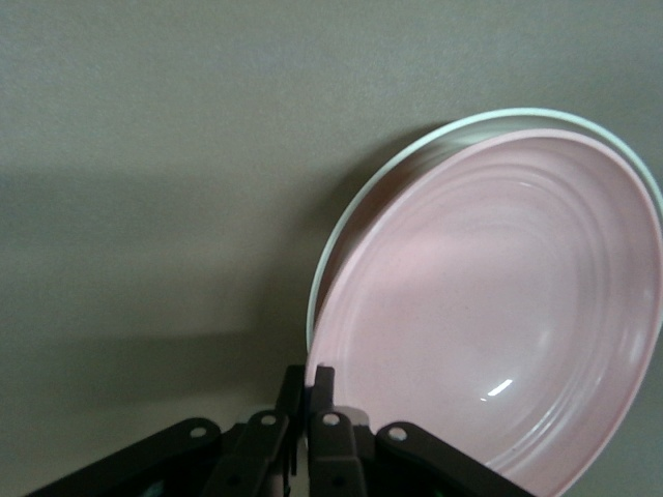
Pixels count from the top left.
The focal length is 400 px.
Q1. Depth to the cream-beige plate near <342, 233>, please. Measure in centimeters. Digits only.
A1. 16.9

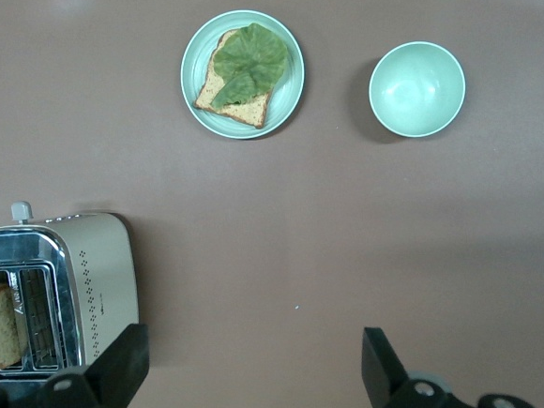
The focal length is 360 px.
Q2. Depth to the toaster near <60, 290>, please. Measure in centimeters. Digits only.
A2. 47.7

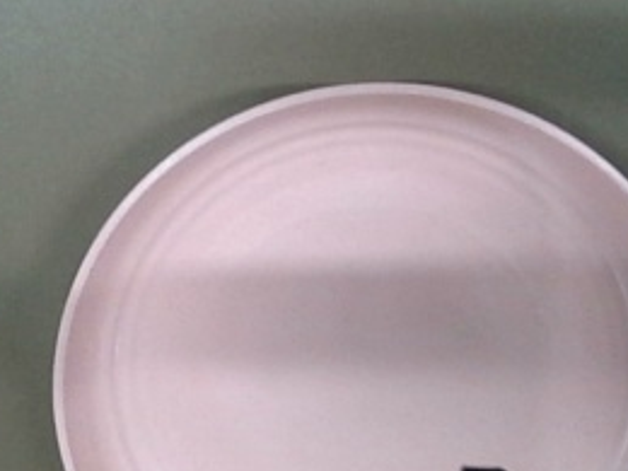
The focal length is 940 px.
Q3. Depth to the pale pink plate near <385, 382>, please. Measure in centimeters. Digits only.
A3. 31.1

